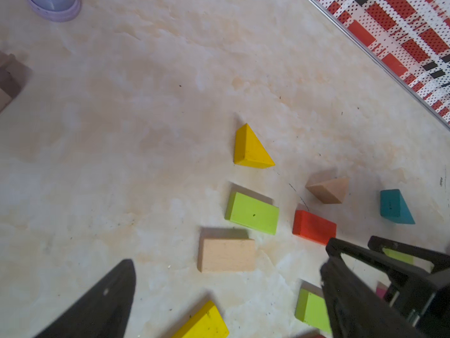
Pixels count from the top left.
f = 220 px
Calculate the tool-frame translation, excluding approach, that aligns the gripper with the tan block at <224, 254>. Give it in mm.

5 left; 101 down

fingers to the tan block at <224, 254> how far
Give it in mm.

135

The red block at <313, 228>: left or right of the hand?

right

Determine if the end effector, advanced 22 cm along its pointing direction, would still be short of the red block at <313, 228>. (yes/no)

no

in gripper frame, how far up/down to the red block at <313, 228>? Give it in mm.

120 down

